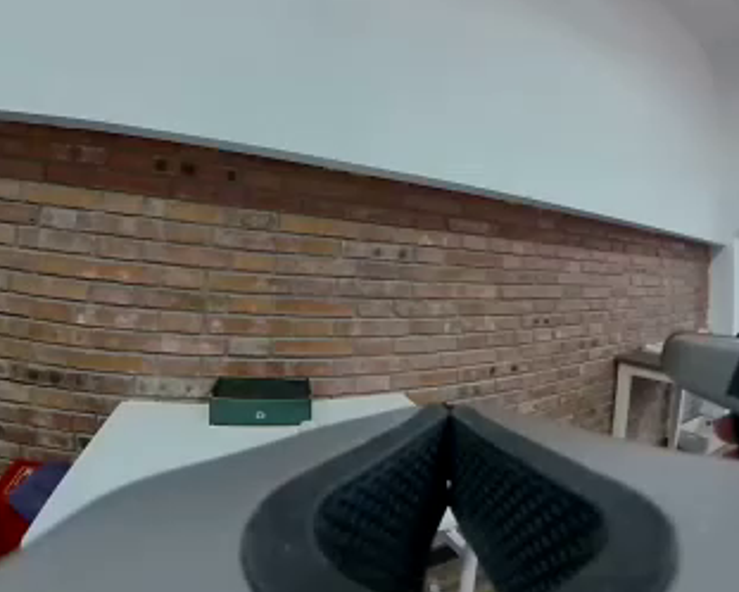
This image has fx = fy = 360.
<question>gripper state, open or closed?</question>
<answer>The gripper looks closed, with its fingertips together.</answer>
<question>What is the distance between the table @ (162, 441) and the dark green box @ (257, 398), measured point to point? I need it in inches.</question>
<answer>9.4 inches</answer>
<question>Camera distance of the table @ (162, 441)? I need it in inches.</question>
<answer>30.6 inches</answer>
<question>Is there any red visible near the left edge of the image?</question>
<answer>Yes, there's something red at the lower left.</answer>
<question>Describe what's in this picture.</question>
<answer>A wrist-camera view past dark gripper fingers of a white table with a dark green box on it, in front of a brick wall with a white wall section above.</answer>
